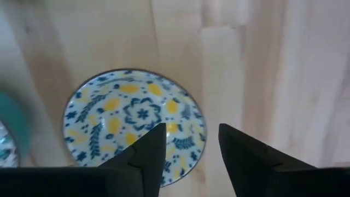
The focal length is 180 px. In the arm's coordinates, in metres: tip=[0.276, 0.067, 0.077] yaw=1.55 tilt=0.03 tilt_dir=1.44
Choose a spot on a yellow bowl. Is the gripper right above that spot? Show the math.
Yellow bowl: pixel (134, 128)
Going straight down, the gripper lands at: (183, 89)
Gap right in the image: about -0.053 m
Gap up in the image: about -0.041 m
Image right, in the arm's axes = (cos(yaw), sin(yaw)) = (cos(1.55), sin(1.55)) = (0.021, 1.000)
Image up, in the arm's axes = (-sin(yaw), cos(yaw)) = (-1.000, 0.021)
Move = gap right * image right + gap up * image up = -0.053 * (0.021, 1.000) + (-0.041) * (-1.000, 0.021) = (0.040, -0.054) m
Target = tip + move = (0.276, 0.067) + (0.040, -0.054) = (0.316, 0.013) m
Length of the move = sqrt(0.040^2 + (-0.054)^2) = 0.067 m
Lined up (within 0.02 m)? 0.067 >= 0.02, so no
